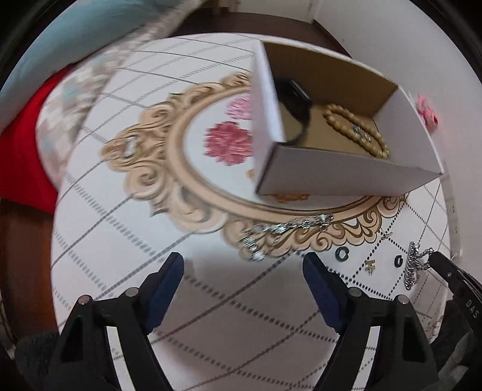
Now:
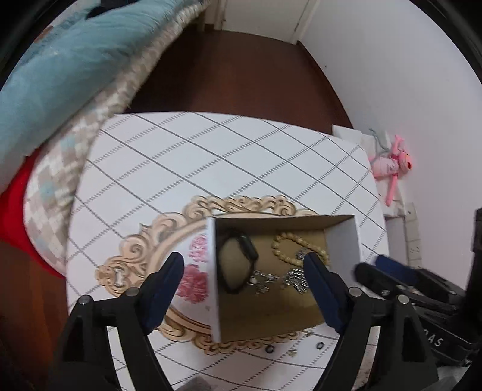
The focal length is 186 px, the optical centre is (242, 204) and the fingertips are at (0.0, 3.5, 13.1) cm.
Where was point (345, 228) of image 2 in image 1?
[395, 102]
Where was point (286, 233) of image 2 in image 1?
[336, 105]
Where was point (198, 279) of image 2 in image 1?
[238, 136]
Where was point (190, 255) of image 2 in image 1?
[227, 113]
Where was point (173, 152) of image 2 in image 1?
[210, 50]
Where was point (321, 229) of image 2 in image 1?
[370, 115]
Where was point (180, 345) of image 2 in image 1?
[201, 239]
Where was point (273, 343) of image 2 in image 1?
[345, 243]
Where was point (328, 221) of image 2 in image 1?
[376, 91]
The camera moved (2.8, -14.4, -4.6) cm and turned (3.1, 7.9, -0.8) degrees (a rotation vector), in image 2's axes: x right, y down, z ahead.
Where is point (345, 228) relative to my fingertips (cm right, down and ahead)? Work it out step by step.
Same point in image 1: (395, 102)
Lens distortion: too large to triangulate
Depth by eye ~ 21.5 cm
Right of the camera ~ 13.6 cm
Down from the camera ~ 3.1 cm
From the fingertips = (right, down, depth) - fingertips = (13.6, 3.1, 21.5) - (0.0, 3.5, 13.1) = (13.6, -0.4, 8.4) cm
Would the fingertips close on that exact spot? no
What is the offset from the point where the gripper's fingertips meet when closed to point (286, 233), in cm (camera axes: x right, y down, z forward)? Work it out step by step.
Same point in image 1: (336, 105)
Lens distortion: too large to triangulate
Depth by eye ~ 24.0 cm
Right of the camera ~ 5.9 cm
Down from the camera ~ 3.9 cm
From the fingertips = (right, down, depth) - fingertips = (5.9, 3.9, 24.0) - (0.0, 3.5, 13.1) = (5.9, 0.4, 10.9) cm
Would the fingertips close on that exact spot? no
